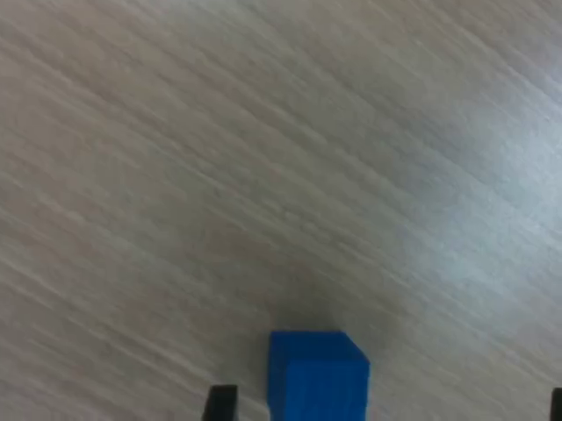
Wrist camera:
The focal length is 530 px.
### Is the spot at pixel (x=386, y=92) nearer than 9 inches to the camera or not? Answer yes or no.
yes

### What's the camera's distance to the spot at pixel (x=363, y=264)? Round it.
7 inches

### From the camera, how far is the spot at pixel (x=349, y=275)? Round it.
7 inches

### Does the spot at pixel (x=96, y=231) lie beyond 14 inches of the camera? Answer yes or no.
no

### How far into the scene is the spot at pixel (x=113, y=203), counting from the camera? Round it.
6 inches

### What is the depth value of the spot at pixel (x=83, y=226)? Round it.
6 inches

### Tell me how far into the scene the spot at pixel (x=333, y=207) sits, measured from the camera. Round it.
7 inches

